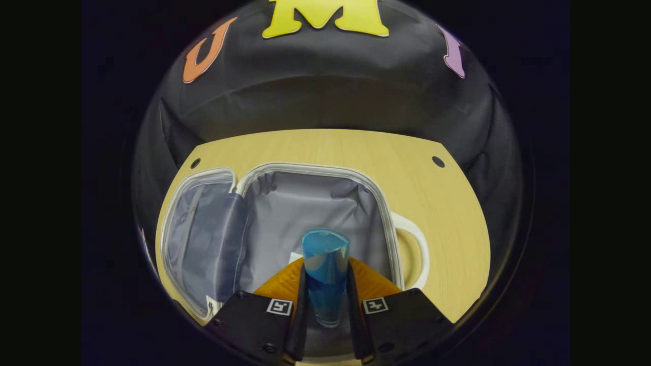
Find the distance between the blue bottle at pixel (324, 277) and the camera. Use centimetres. about 10.3 cm
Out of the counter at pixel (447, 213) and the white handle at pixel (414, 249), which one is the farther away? the counter
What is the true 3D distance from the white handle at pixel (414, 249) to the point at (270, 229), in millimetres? about 253 mm
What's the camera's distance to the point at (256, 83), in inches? about 13.8 in
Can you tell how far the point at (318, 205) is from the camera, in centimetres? about 29.3 cm
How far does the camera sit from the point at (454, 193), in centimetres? about 34.5 cm
